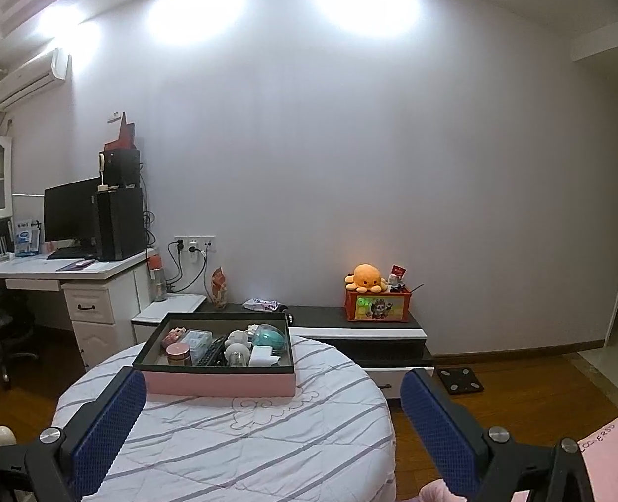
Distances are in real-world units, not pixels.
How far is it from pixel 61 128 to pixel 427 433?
246.8 centimetres

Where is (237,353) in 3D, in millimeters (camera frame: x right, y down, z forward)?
(-129, 188, 526)

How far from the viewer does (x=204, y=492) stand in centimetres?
25.9

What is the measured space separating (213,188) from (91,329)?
998 mm

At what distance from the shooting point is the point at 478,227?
1.666m

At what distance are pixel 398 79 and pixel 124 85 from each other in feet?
5.442

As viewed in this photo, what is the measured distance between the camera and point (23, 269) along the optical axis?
3.911ft

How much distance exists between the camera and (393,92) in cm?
153.3

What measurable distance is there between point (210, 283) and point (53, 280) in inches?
35.74

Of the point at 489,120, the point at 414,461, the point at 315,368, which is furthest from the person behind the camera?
the point at 489,120

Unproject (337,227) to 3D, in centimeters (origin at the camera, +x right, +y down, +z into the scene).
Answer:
(15.7, -12.8, 166.6)

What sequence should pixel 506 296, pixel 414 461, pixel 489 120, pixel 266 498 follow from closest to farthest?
pixel 266 498
pixel 414 461
pixel 489 120
pixel 506 296

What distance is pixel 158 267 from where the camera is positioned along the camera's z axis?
1.571 meters

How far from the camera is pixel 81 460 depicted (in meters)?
0.049

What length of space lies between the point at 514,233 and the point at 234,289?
1.815 m

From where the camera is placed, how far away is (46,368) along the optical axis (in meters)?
1.370

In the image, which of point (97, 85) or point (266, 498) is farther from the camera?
point (97, 85)

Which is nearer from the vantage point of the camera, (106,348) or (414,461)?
(414,461)

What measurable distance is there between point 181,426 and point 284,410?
0.164m

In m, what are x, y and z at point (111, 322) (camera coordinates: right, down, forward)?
(-0.922, 0.320, 1.185)

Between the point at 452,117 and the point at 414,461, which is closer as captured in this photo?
the point at 414,461

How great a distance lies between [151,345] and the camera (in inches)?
20.64

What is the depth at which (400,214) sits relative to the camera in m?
1.657
